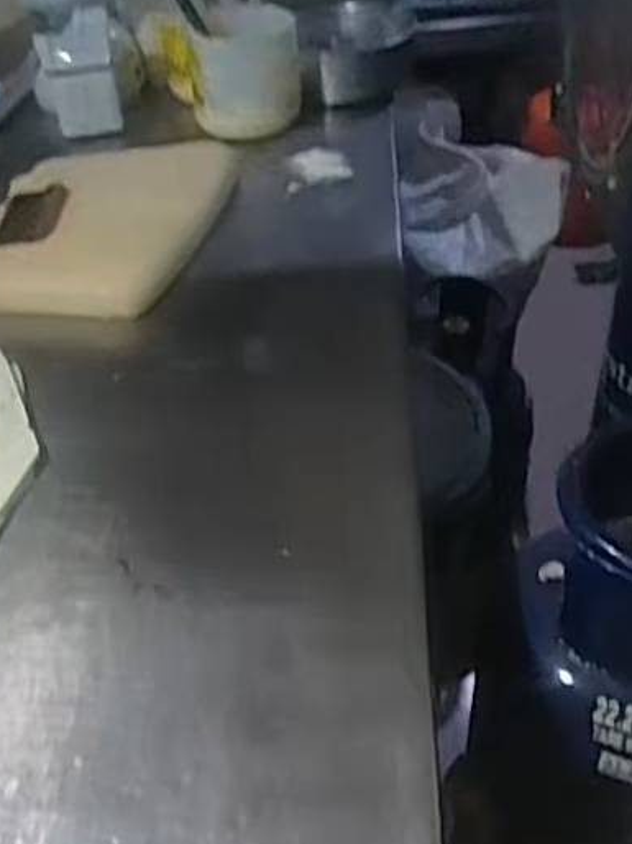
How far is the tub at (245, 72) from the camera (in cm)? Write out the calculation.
Opposite edges: (245, 3), (245, 141)
Actual span ~ 20.2 cm
Span in the image = 141 - 3 = 138 px
Focal length ~ 920 px
Distance from the camera = focal length * actual span / span in the image = 920 * 20.2 / 138 = 134.7 cm
